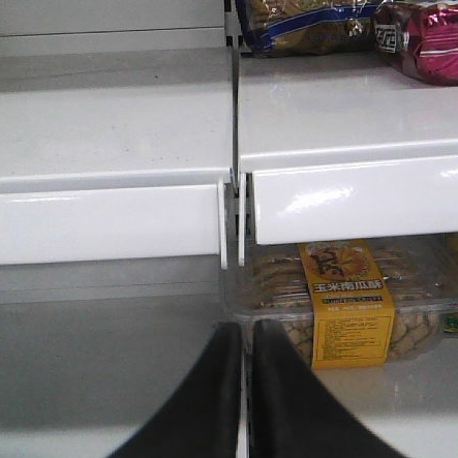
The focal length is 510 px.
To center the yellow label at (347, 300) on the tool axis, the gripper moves 9.7cm to the right and 15.9cm down.
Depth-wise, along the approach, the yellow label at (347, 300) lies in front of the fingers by 31.8cm.
